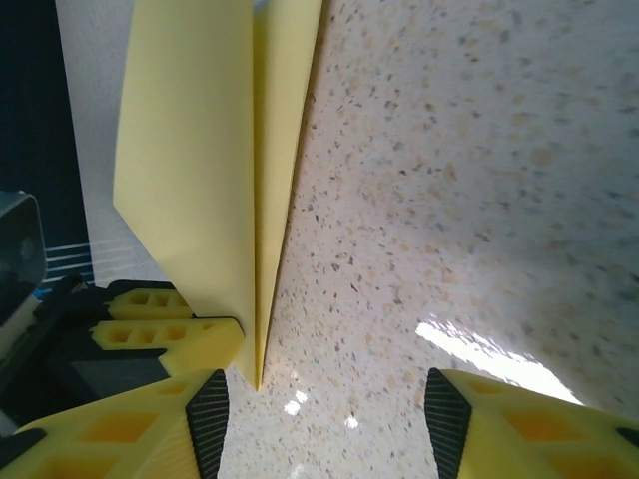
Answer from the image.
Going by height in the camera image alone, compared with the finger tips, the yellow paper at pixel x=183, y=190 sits higher.
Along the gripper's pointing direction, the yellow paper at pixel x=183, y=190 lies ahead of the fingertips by 66mm.
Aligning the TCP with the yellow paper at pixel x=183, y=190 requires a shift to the left.
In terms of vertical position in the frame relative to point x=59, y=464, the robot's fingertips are further up.
